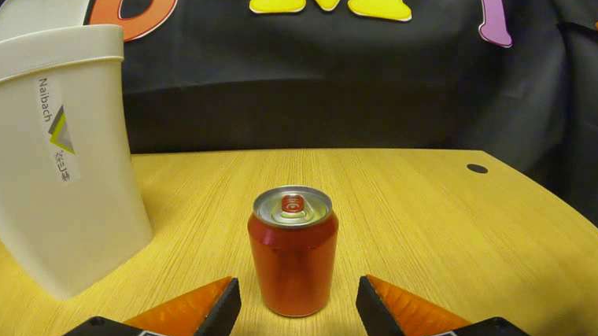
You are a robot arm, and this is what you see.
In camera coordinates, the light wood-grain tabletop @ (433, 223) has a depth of 29.6 centimeters.
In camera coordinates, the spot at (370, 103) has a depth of 51.0 centimeters.
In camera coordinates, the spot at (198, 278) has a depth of 22.3 centimeters.
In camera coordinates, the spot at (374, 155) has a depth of 52.6 centimeters.
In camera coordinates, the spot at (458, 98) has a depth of 49.5 centimeters.
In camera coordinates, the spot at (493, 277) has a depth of 19.0 centimeters.
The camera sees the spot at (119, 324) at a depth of 6.3 centimeters.
